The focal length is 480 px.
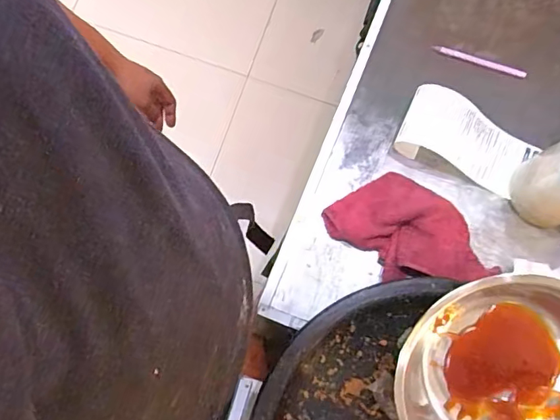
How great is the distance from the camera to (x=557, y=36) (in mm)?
643

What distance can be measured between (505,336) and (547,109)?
0.317m

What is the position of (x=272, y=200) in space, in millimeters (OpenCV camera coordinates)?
(-24, -30, 1510)

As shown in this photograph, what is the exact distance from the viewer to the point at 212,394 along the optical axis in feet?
1.088

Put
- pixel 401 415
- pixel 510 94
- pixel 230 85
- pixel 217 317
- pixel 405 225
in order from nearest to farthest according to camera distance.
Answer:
pixel 217 317
pixel 401 415
pixel 405 225
pixel 510 94
pixel 230 85

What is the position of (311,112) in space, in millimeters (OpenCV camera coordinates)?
(93, -292, 1445)

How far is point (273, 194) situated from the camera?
151.0cm

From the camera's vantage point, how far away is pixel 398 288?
503 millimetres

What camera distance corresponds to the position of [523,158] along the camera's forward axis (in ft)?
2.025

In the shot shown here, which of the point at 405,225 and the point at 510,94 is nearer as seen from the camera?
the point at 405,225

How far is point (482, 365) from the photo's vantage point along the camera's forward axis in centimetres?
52.6

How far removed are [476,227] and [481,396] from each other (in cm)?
19.8

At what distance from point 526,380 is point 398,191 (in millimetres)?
242

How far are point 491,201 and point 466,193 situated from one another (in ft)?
0.113

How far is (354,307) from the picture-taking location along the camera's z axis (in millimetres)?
508

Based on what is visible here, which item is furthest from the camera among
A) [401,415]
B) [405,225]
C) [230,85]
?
[230,85]

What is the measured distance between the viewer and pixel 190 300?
0.948ft

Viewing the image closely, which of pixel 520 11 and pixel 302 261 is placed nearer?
pixel 302 261

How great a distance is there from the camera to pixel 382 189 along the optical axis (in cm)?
57.3

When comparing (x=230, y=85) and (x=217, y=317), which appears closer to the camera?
(x=217, y=317)

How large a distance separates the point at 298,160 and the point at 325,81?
0.246 meters

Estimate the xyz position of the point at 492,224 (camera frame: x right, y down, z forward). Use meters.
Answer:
(0.265, 0.018, 0.603)

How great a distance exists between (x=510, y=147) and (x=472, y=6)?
210mm
